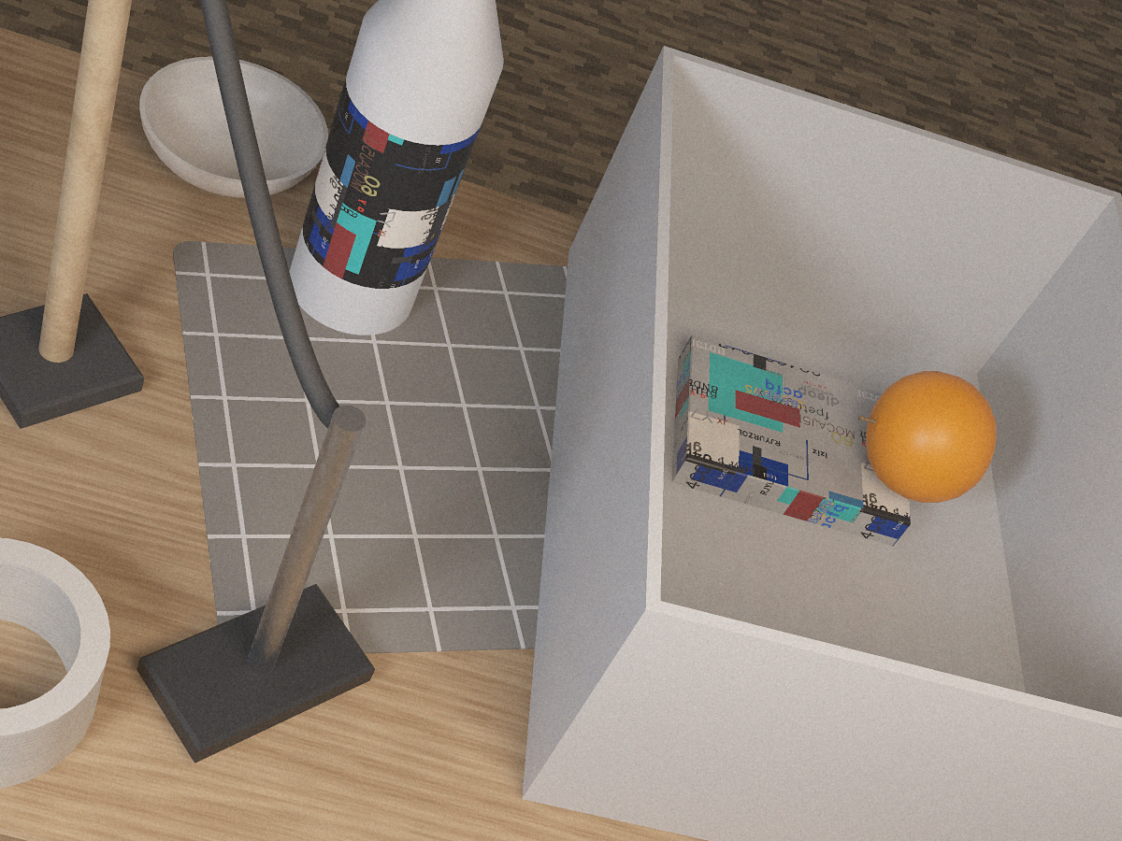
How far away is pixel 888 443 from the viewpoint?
950mm

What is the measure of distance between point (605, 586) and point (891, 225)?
388mm

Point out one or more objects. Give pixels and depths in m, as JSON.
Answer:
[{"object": "box", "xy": [780, 441], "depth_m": 0.987}]

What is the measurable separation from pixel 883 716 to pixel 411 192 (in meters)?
0.37

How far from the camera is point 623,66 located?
2644 millimetres

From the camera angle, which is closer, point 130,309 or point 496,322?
point 130,309

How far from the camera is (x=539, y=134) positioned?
246.3 centimetres

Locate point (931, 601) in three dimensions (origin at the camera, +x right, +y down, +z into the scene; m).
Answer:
(0.219, 0.107, 0.978)

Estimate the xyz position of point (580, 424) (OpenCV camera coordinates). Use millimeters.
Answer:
(10, 2, 904)

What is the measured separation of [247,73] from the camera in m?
1.04

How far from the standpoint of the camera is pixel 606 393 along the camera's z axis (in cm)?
86.2

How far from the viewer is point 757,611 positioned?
0.93m

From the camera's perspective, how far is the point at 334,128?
89.1 centimetres

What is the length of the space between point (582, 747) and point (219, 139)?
0.47 m

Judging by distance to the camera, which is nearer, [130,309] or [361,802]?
[361,802]

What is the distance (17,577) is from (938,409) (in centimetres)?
50.3

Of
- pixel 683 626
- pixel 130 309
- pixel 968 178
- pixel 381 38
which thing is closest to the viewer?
pixel 683 626

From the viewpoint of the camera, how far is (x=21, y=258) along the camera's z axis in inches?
36.39
